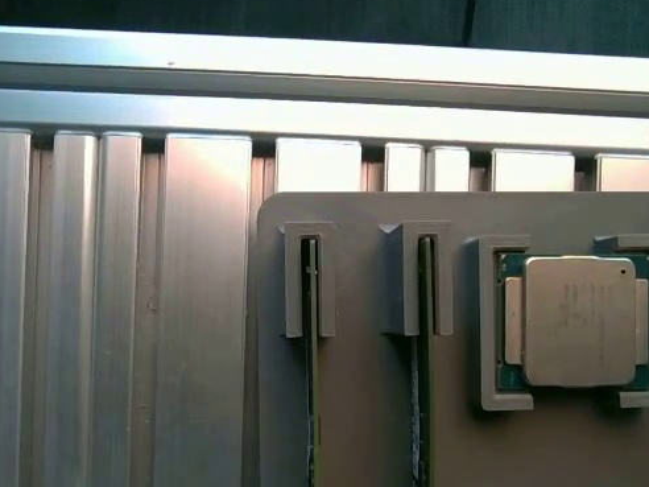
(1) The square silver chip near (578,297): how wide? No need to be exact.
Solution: 4 centimeters
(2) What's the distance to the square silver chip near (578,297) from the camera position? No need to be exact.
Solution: 17 centimeters
